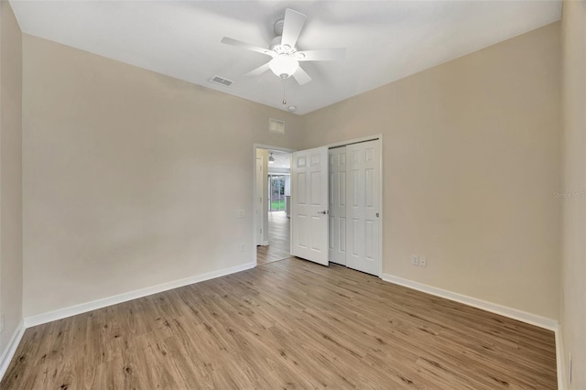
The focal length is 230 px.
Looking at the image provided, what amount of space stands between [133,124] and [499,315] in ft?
15.6

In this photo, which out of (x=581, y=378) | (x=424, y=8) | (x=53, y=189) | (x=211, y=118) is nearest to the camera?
(x=581, y=378)

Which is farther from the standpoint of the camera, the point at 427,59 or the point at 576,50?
the point at 427,59

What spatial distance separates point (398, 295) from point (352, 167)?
2.04 meters

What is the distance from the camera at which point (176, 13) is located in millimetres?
2078

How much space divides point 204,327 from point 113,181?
199 cm

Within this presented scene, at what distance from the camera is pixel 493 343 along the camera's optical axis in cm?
204

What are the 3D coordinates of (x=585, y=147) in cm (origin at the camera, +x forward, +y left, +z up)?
(103, -129, 21)

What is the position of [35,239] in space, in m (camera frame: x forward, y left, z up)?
(2.35, 2.59, -0.45)

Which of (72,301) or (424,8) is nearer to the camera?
(424,8)

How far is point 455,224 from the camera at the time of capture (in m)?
2.83

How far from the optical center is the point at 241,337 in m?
2.16

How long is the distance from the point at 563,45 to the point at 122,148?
4.50 meters

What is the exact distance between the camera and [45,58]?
2.42 metres

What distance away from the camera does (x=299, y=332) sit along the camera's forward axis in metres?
2.22

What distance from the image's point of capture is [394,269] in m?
3.40

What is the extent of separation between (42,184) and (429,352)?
3.97 m

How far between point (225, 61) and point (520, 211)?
3.65m

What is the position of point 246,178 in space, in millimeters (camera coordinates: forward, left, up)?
(4008, 794, 291)

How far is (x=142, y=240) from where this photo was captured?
299 cm

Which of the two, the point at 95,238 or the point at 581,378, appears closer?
the point at 581,378

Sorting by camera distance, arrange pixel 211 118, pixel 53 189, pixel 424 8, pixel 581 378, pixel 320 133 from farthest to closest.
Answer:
pixel 320 133
pixel 211 118
pixel 53 189
pixel 424 8
pixel 581 378

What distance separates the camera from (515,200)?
7.92ft
